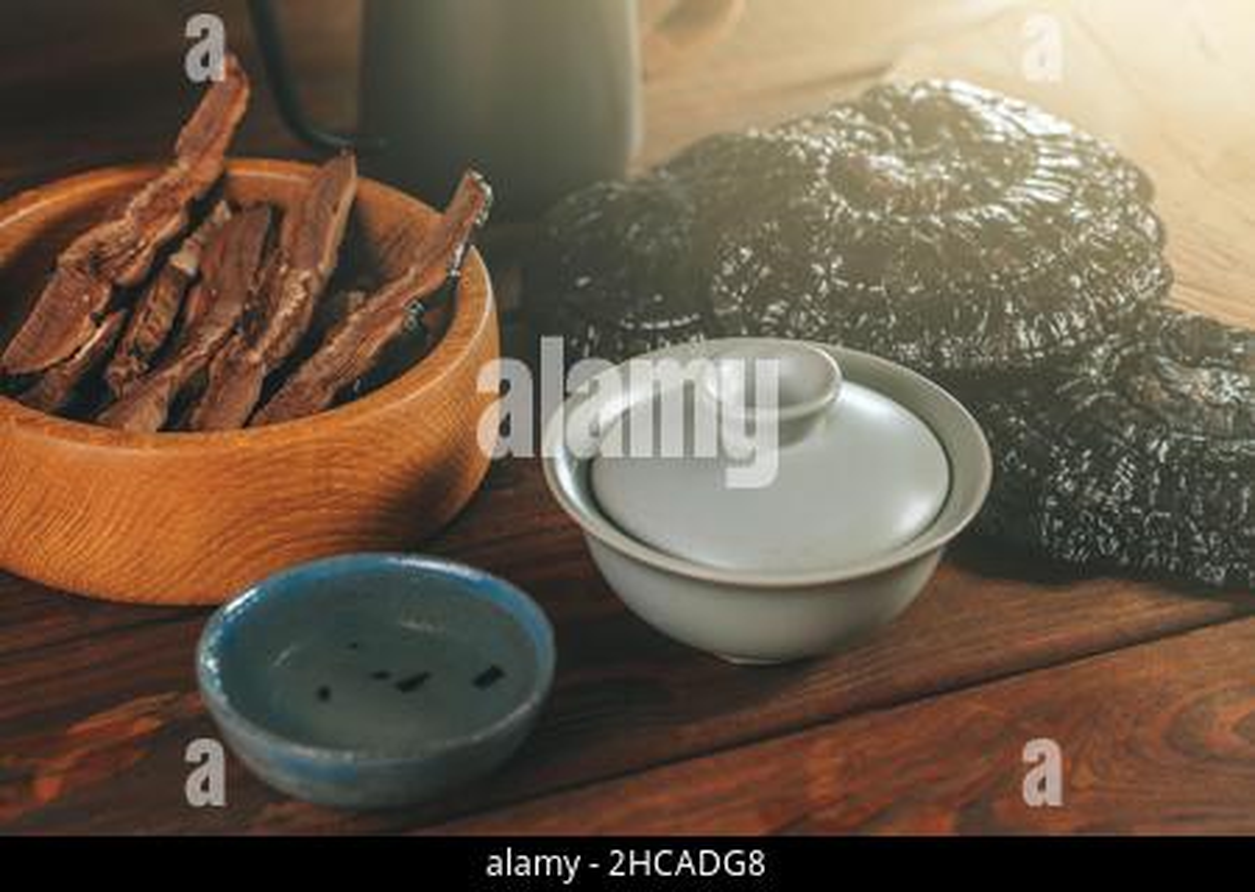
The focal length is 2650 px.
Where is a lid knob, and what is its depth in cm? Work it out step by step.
Location: (771, 388)
Edges: (698, 388), (840, 386)
Size in pixels = √((840 - 698)² + (388 - 386)²) = 142 px
True size ≈ 3.1 cm
Depth = focal length × true size / size in pixels = 2650 × 3.1 / 142 = 57.9 cm
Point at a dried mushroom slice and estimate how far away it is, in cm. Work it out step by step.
Location: (283, 299)
Edges: (216, 427), (352, 157)
Size in pixels = √((352 - 216)² + (427 - 157)²) = 302 px
True size ≈ 7.3 cm
Depth = focal length × true size / size in pixels = 2650 × 7.3 / 302 = 64.1 cm
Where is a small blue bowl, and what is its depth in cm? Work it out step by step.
Location: (375, 678)
Edges: (202, 689), (553, 667)
Size in pixels = √((553 - 202)² + (689 - 667)²) = 352 px
True size ≈ 7.6 cm
Depth = focal length × true size / size in pixels = 2650 × 7.6 / 352 = 57.2 cm
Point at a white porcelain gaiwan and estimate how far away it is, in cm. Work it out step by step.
Location: (768, 489)
Edges: (545, 472), (980, 500)
Size in pixels = √((980 - 545)² + (500 - 472)²) = 436 px
True size ≈ 9.5 cm
Depth = focal length × true size / size in pixels = 2650 × 9.5 / 436 = 57.7 cm
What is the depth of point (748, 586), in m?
0.555
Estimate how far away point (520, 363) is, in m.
0.695
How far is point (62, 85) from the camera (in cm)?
83.9
